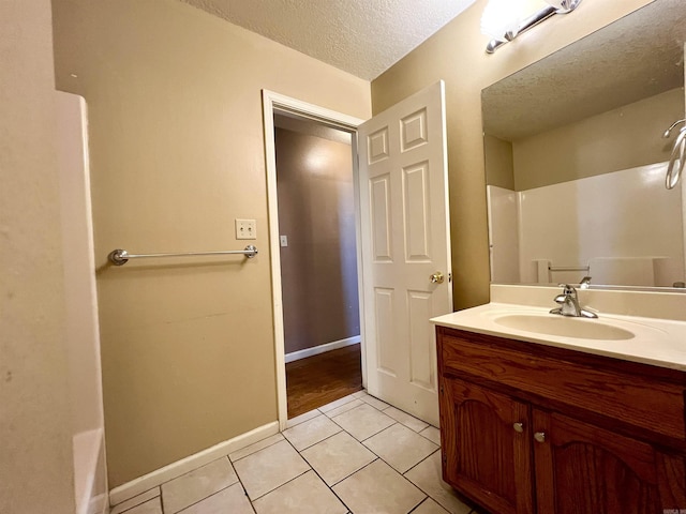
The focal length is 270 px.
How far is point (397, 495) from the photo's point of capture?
3.65ft

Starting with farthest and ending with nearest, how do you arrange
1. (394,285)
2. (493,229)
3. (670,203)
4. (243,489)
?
(394,285)
(493,229)
(243,489)
(670,203)

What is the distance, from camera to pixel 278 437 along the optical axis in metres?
1.52

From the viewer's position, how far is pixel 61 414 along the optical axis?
467 mm

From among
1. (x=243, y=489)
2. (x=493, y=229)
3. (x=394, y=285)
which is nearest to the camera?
(x=243, y=489)

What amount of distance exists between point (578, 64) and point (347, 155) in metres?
2.18

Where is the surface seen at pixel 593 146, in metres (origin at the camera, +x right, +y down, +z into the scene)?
(1.04, -0.46, 1.14)

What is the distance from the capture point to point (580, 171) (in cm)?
117

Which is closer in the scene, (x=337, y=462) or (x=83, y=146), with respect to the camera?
(x=83, y=146)

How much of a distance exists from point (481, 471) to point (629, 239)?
104cm

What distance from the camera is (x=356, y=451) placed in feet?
4.52

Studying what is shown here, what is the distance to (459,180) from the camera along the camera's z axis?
1565mm

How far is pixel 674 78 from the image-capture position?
0.97 meters

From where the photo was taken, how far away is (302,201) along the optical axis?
279 centimetres

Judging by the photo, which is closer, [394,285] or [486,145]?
[486,145]

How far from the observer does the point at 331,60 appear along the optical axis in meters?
1.78

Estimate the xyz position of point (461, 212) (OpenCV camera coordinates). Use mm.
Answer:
(677, -254, 1566)

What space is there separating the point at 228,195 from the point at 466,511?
1.72m

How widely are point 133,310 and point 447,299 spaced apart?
1496 mm

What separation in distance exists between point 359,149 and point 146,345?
5.52 ft

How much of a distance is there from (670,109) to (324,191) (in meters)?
2.38

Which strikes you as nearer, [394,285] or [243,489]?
[243,489]

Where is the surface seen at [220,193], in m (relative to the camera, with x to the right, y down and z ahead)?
(-0.63, -0.33, 1.42)
